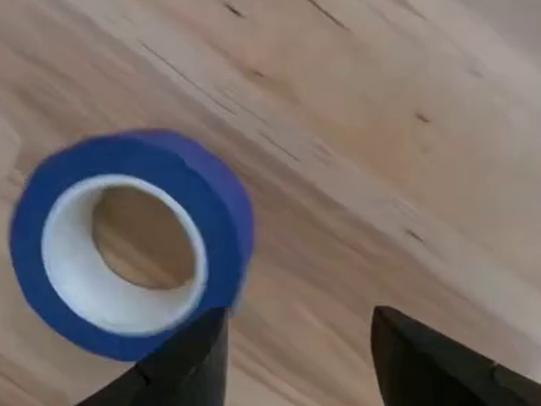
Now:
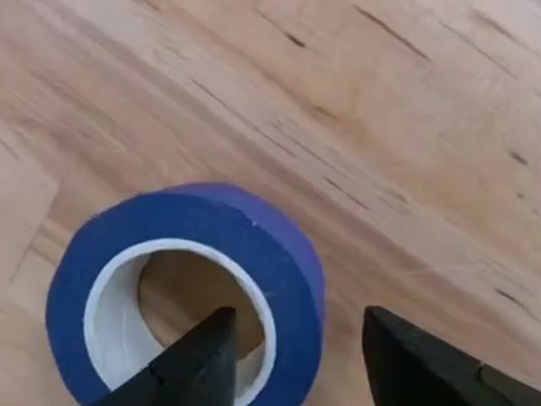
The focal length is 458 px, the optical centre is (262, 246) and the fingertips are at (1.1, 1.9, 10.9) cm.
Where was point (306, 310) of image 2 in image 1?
[232, 242]
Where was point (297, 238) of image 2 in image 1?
[230, 181]
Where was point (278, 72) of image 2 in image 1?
[222, 40]
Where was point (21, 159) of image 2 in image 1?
out of view
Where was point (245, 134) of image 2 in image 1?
[189, 92]
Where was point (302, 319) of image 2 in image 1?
[229, 250]
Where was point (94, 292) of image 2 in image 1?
[50, 221]
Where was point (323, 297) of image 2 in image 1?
[253, 233]
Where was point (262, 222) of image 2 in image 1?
[199, 168]
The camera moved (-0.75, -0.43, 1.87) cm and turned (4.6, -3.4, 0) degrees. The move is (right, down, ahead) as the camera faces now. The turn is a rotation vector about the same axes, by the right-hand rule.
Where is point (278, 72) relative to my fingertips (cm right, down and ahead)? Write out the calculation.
Same point in image 1: (222, 40)
Lens distortion: small
With the camera's turn undone = (222, 40) rotated by (-4.6, 3.4, 0) degrees = (250, 83)
Parallax in x = 250 - 278 = -28 px
Pixels from centre = 250 - 262 = -12 px
Depth = (focal length · move right - pixels from centre · move ahead) / parallax = (458 · (-0.75) - (-12) · 1.87) / (-28) = (-343.5 - (-22.44)) / (-28) = -321.06 / (-28) = 11.5 cm
Right of the camera = (x - centre x) · depth / focal length = (278 - 262) · 11.5 / 458 = 0.4 cm
Down from the camera = (y - centre y) · depth / focal length = (72 - 246) · 11.5 / 458 = -4.4 cm
Offset = (right, down, depth) - fingertips = (0.4, -4.4, 11.5) - (1.1, 1.9, 10.9) = (-0.7, -6.3, 0.6) cm
Between the fingers? no
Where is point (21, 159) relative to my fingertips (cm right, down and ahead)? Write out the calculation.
Same point in image 1: out of view, so can't triangulate
Estimated depth ≈ 11.9 cm
Right of the camera = (x - centre x) · depth / focal length = (21 - 262) · 11.9 / 458 = -6.3 cm
Down from the camera = (y - centre y) · depth / focal length = (159 - 246) · 11.9 / 458 = -2.3 cm
Offset = (right, down, depth) - fingertips = (-6.3, -2.3, 11.9) - (1.1, 1.9, 10.9) = (-7.4, -4.2, 1.0) cm
Between the fingers? no
